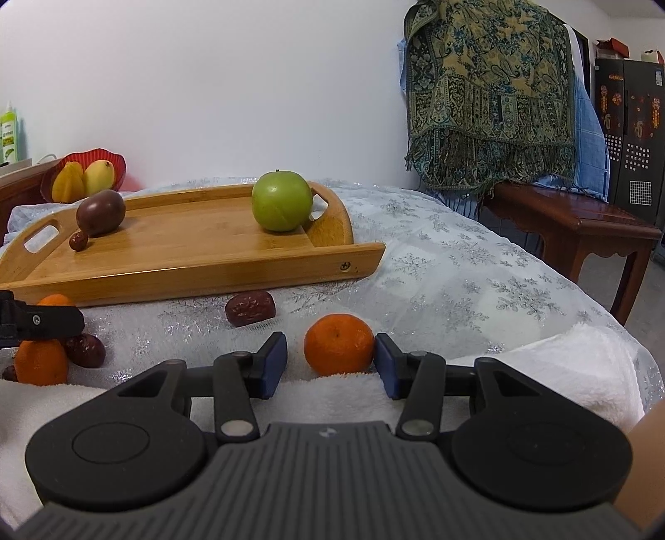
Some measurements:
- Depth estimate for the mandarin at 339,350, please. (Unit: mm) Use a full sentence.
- From the lens, the mandarin at 339,350 is about 129 millimeters away.
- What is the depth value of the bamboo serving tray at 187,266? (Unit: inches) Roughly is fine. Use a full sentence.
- From the lens, the bamboo serving tray at 187,266 is about 8 inches away.
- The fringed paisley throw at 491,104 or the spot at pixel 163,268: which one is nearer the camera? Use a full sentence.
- In this photo, of the fringed paisley throw at 491,104 and the spot at pixel 163,268, the one closer to the camera is the spot at pixel 163,268.
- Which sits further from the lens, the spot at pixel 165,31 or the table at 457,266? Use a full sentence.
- Given the table at 457,266 and the spot at pixel 165,31, the farther one from the lens is the spot at pixel 165,31.
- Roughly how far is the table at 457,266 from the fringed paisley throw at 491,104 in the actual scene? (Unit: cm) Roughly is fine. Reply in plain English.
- Straight-line distance, the table at 457,266 to the fringed paisley throw at 491,104: 62 centimeters.
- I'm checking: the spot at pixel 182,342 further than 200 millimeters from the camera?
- Nope.
